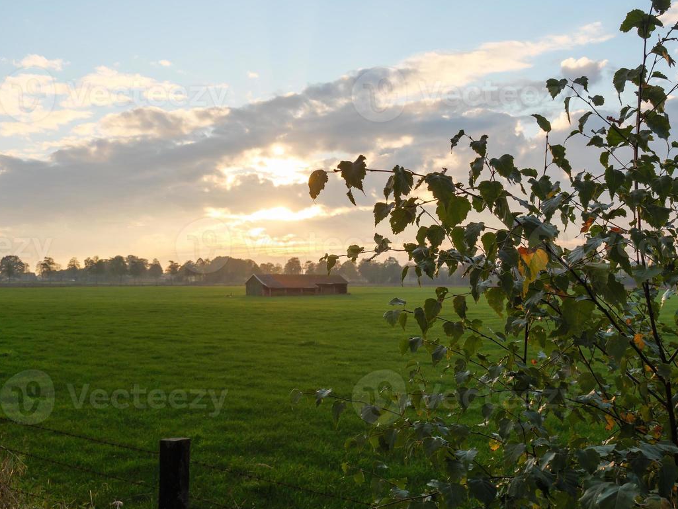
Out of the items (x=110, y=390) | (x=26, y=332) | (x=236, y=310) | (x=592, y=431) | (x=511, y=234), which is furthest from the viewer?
(x=236, y=310)

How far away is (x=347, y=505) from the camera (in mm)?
8013

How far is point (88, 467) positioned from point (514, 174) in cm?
933

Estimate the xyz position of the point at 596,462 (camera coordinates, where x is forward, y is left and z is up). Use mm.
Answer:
(2118, -950, -767)

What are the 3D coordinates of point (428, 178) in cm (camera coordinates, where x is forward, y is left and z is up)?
(213, -33, 27)

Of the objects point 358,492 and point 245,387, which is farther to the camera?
point 245,387

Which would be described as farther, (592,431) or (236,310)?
(236,310)

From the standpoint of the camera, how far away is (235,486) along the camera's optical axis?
8.71m

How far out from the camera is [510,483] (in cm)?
228

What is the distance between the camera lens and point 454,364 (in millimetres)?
3438

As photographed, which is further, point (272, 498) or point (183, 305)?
point (183, 305)

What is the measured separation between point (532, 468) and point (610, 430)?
5.49 feet

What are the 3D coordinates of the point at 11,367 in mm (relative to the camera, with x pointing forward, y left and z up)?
(19880, 10693, -3714)

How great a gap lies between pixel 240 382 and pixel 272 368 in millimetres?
2749

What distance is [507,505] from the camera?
7.97 ft

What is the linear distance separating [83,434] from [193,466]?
3701 mm

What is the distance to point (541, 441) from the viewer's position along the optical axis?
2590mm

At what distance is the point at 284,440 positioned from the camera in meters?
11.3

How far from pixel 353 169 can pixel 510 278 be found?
2.59 feet

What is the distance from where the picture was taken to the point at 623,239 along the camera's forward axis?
2238mm

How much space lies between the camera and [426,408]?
3310 millimetres

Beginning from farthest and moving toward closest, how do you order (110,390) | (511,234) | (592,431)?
(110,390), (592,431), (511,234)

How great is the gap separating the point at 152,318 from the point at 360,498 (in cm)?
3562
